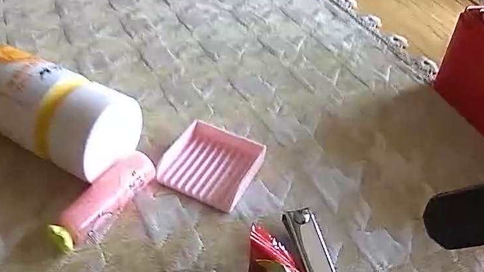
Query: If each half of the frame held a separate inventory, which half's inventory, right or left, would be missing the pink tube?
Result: Right.
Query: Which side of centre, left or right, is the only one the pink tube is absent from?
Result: Right.
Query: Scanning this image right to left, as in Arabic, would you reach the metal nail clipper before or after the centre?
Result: Before.
